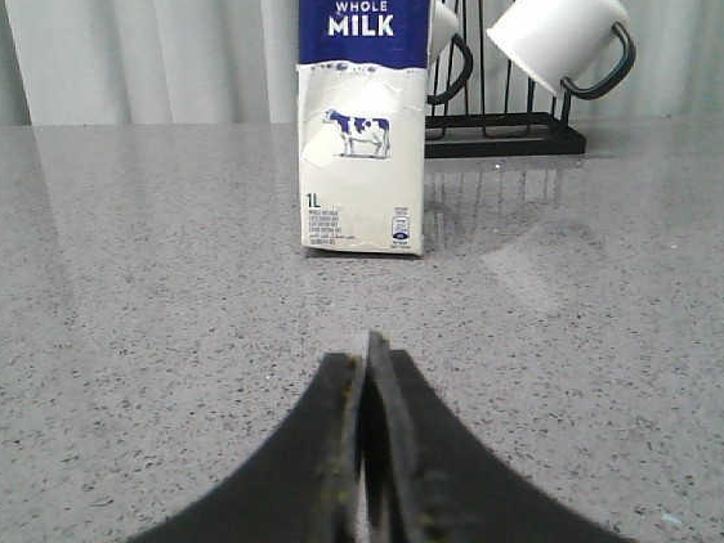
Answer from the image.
[request] How far does the camera sit from the spot at pixel (338, 458) in centimeters? Round it.
[reply] 8
[request] What is the distance between the camera and the spot at pixel (3, 79) in centimeters? Round it.
[reply] 76
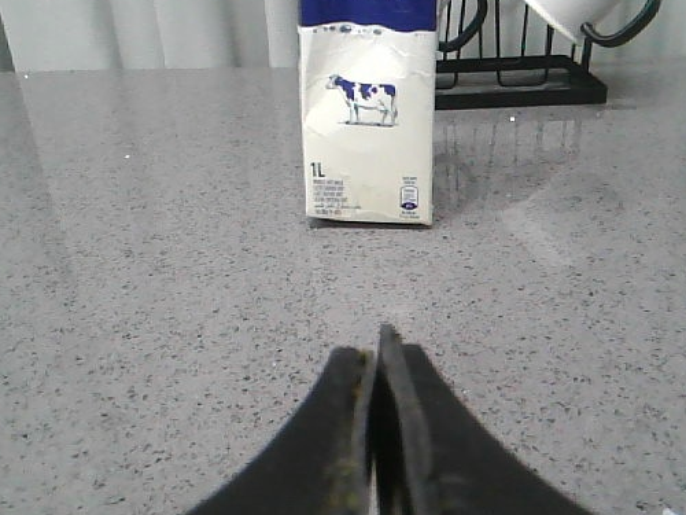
[request] How far does the camera sit from the spot at pixel (398, 456) in centimeters? Round it.
[reply] 9
[request] What is the distance between the camera and the spot at pixel (329, 208) in centimeters? Round it.
[reply] 39
